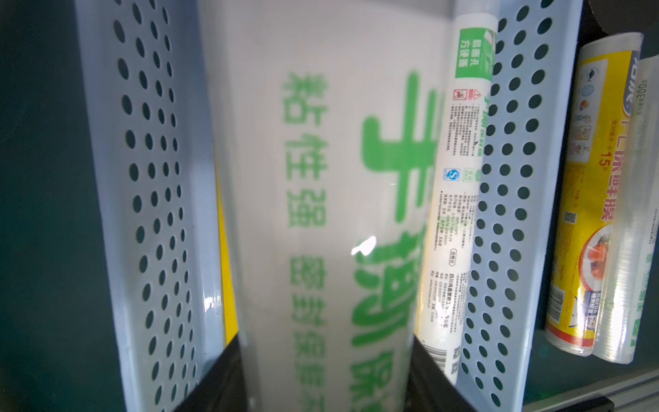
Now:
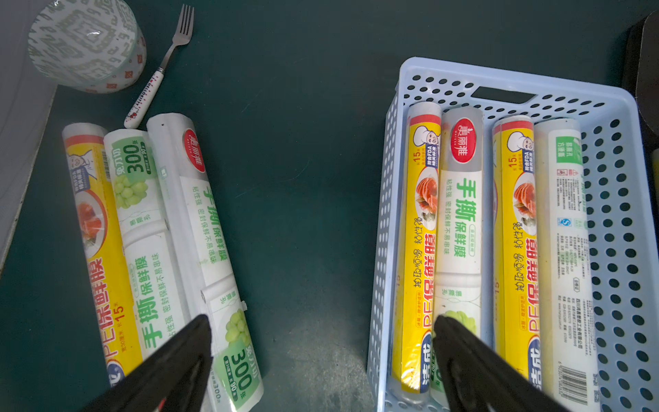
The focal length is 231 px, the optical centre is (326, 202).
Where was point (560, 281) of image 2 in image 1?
[435, 254]
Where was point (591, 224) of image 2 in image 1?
[488, 168]
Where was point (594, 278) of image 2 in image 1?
[478, 239]
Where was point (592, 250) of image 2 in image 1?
[482, 203]
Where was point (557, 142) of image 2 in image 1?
[461, 39]
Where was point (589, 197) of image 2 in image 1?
[491, 129]
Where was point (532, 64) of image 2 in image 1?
out of view
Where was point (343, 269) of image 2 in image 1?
hidden
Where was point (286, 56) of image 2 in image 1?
out of view
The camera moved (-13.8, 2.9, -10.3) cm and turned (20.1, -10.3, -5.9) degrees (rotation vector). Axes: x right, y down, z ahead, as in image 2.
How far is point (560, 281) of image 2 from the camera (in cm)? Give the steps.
Match in image 1: (435, 254)
Lens distortion: small
Without the rotation = (435, 254) rotated by (-20.1, 10.3, 5.9) degrees = (506, 383)
Parallax in y = 383 − 281 = 102 px
Pixels from centre = 383 − 202 = 181 px
Depth = (focal length × move down − pixels from centre × move ahead) ÷ parallax = (231 × 2.9 − 181 × (-10.3)) ÷ 102 = (669.9 − (-1864.3)) ÷ 102 = 2534.2 ÷ 102 = 24.8 cm
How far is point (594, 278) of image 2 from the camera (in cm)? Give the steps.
Match in image 1: (478, 239)
Lens distortion: small
Without the rotation = (478, 239) rotated by (-20.1, 10.3, 5.9) degrees = (568, 371)
Parallax in y = 371 − 278 = 93 px
Pixels from centre = 371 − 202 = 169 px
Depth = (focal length × move down − pixels from centre × move ahead) ÷ parallax = (231 × 2.9 − 169 × (-10.3)) ÷ 93 = (669.9 − (-1740.7)) ÷ 93 = 2410.6 ÷ 93 = 25.9 cm
